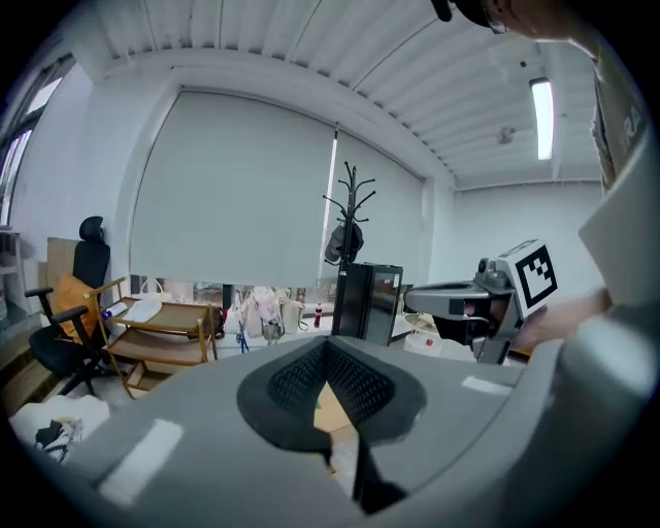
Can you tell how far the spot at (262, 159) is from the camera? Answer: 120.6cm.
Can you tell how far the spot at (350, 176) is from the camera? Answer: 103.2cm.
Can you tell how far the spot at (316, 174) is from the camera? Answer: 145.5cm.
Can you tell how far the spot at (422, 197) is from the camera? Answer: 234.2cm.
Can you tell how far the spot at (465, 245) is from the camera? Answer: 251.4cm.
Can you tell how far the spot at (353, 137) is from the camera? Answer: 161.2cm.
